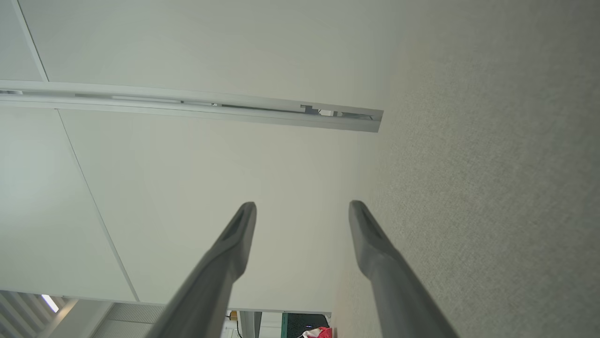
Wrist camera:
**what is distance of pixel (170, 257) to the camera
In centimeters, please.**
Roughly 95.5 cm

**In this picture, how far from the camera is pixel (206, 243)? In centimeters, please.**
Roughly 91.8 cm

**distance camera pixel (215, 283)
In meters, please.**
Roughly 0.069 m

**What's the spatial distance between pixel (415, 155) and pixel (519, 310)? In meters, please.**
Roughly 0.168 m

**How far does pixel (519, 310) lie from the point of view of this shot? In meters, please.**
Roughly 0.131 m

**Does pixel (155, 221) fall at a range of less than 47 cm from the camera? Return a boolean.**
False

